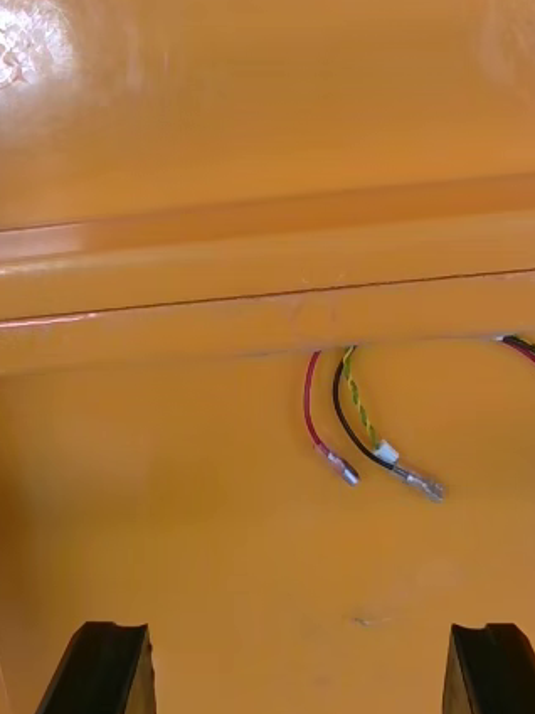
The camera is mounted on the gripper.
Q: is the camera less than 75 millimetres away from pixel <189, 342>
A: No.
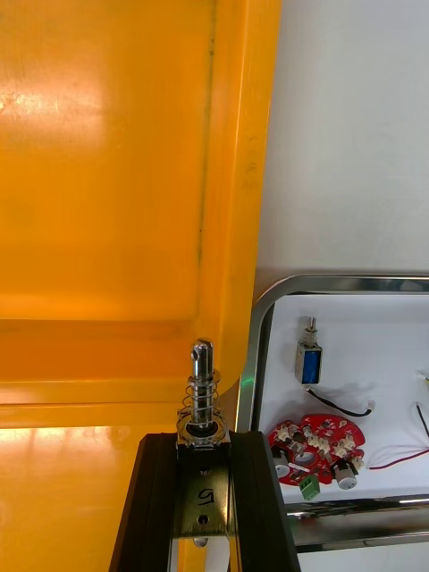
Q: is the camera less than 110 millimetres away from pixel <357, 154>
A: No.
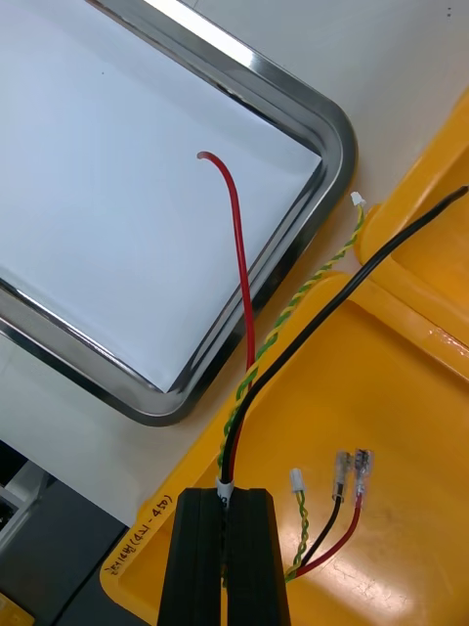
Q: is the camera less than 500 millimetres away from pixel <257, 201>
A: Yes.
